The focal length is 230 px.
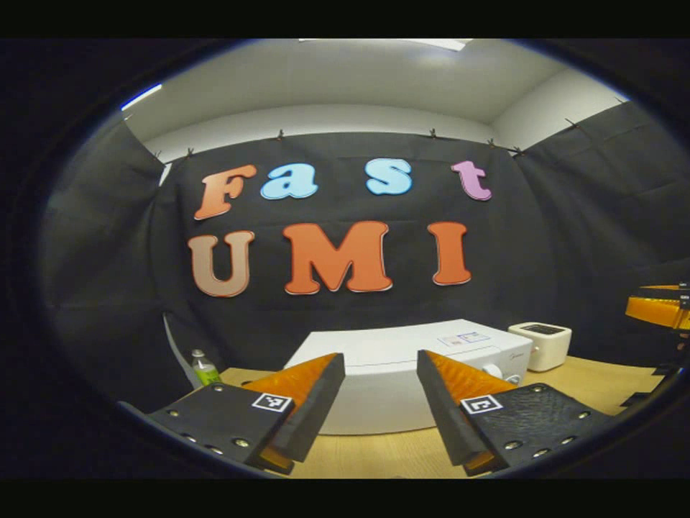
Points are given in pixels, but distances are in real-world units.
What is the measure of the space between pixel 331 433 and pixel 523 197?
4.700 ft

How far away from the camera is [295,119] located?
63.76 inches

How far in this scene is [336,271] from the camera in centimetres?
84.5

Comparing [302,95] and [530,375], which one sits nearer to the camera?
[530,375]

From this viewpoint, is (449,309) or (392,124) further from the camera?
(392,124)

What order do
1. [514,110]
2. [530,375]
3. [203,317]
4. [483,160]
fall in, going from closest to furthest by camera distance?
1. [530,375]
2. [203,317]
3. [483,160]
4. [514,110]

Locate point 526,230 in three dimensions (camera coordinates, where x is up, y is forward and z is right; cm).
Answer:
(17.6, 91.2, 93.3)

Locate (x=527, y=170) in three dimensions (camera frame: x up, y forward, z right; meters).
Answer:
(0.665, 1.016, 1.142)

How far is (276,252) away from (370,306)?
42.6 cm

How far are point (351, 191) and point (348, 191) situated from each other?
0.50 inches

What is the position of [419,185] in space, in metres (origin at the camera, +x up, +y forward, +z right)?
(0.372, 0.926, 0.320)

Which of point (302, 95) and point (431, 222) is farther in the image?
point (302, 95)

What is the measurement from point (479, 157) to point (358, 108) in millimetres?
1293

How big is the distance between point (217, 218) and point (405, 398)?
994 millimetres

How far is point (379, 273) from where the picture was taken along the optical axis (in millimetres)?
851

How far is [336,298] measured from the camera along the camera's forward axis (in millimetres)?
830

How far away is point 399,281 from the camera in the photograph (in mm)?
851

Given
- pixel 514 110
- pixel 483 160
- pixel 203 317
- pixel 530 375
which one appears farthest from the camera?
pixel 514 110

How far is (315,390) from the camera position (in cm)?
9.3

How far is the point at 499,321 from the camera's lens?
839mm

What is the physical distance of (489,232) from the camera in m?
0.909

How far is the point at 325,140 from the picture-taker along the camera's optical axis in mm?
994

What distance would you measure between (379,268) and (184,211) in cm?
98.1
